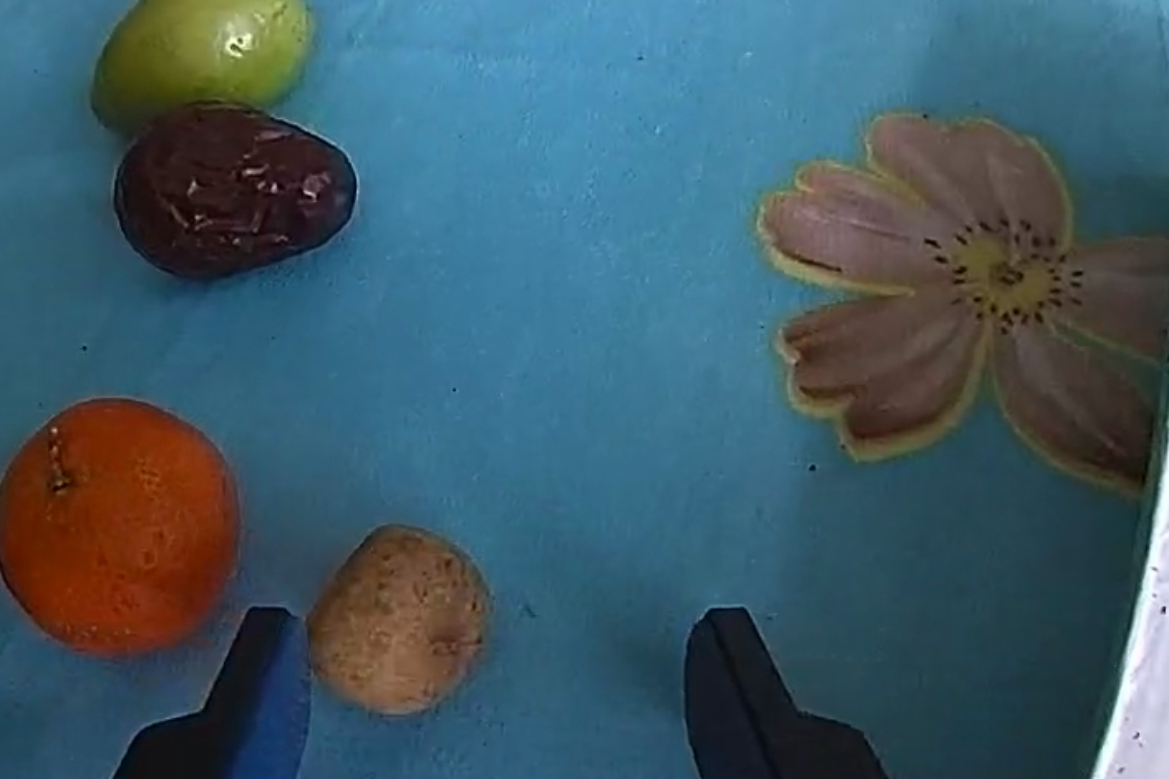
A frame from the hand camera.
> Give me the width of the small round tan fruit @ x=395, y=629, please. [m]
About 0.02 m across.
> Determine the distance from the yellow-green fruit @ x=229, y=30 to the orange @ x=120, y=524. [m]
They're about 0.11 m apart.
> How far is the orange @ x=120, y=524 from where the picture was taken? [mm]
Approximately 133 mm.
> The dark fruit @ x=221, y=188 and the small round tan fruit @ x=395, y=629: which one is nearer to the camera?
The small round tan fruit.
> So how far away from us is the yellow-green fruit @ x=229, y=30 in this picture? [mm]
The camera is 194 mm from the yellow-green fruit @ x=229, y=30.
